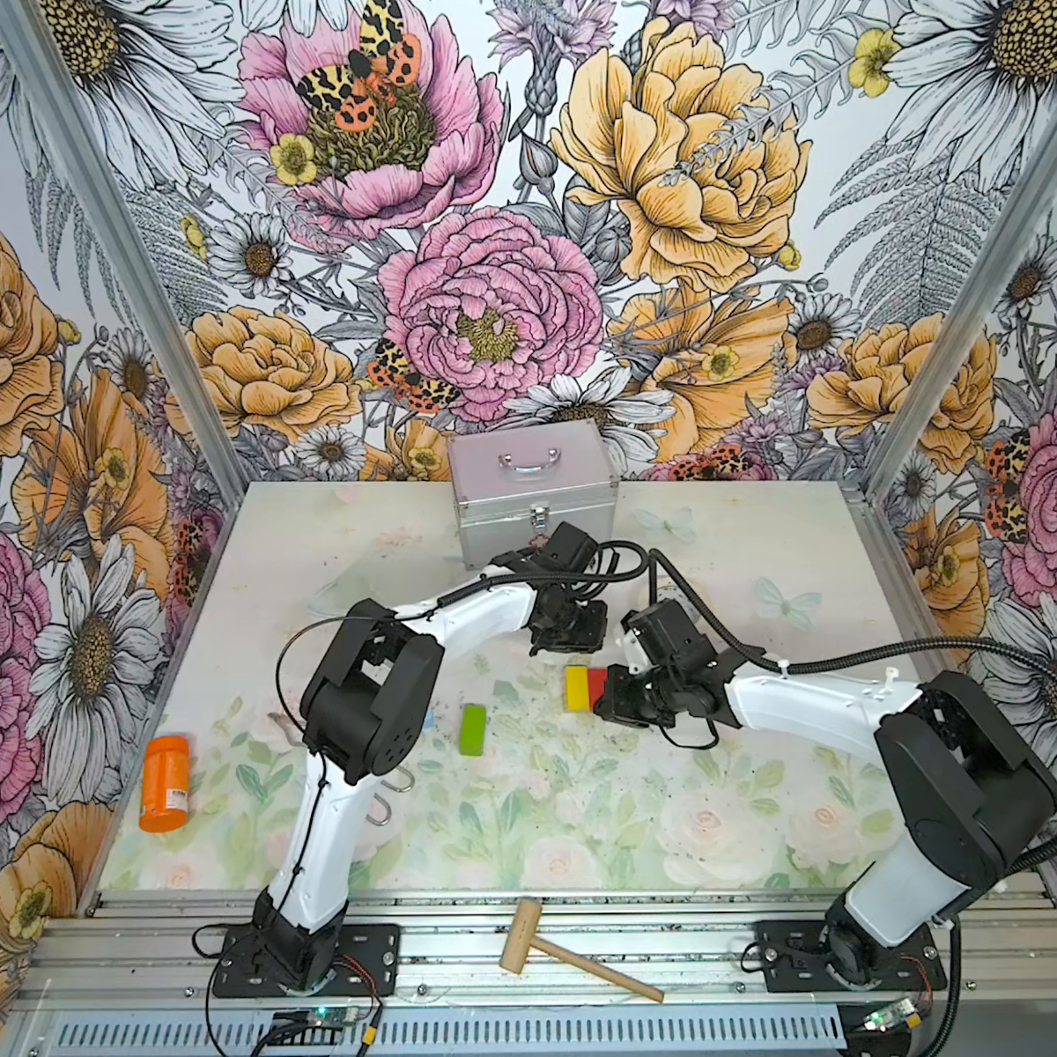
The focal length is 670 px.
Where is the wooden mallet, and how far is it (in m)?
(522, 942), 0.751 m
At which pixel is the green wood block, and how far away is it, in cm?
(475, 721), 93.9 cm
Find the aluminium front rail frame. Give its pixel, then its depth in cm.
(614, 966), 76.3 cm
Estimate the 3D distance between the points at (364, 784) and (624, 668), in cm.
37.0
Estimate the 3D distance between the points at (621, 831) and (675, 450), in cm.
66.9
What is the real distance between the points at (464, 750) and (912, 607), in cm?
77.7
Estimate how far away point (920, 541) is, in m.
1.155
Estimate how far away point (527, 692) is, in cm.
97.1
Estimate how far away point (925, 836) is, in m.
0.496
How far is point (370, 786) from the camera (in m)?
0.593
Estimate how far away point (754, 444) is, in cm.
121.3
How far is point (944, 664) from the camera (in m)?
1.065
